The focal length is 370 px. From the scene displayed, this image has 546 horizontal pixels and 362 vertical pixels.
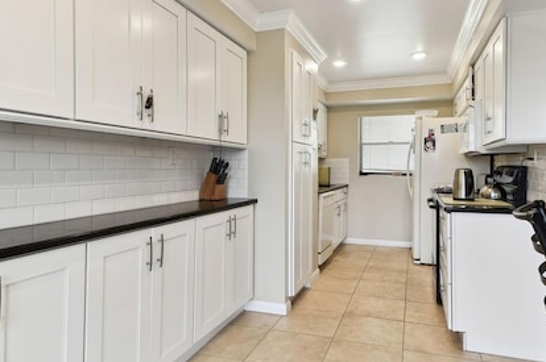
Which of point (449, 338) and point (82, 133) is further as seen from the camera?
point (449, 338)

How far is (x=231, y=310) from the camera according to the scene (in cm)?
278

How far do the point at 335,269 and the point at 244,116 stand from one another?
2257 millimetres

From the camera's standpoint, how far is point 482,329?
7.82ft

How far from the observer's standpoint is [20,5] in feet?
4.65

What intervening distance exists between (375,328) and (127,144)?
2.21 meters

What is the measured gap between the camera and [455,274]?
95.7 inches

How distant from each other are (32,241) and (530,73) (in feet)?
9.31

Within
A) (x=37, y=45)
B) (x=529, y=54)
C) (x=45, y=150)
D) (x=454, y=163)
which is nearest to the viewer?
(x=37, y=45)

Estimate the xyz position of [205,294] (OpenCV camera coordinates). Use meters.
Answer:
(-0.43, 0.73, 2.43)

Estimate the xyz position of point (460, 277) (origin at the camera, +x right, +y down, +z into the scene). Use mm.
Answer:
(1261, 640, 2416)

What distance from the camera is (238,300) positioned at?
2.87 m

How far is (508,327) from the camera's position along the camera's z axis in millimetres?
2329

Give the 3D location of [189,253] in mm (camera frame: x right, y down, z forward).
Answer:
(-495, 431, 2249)

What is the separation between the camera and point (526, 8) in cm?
220

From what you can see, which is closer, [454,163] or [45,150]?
[45,150]

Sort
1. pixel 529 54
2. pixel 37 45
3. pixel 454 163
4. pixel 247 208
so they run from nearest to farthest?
pixel 37 45, pixel 529 54, pixel 247 208, pixel 454 163

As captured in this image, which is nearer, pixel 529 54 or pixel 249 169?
pixel 529 54

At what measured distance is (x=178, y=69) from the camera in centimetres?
231

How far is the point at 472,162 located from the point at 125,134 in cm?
386

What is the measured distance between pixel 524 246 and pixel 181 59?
2494mm

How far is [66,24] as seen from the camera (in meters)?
1.60

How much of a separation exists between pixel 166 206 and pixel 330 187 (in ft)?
9.23
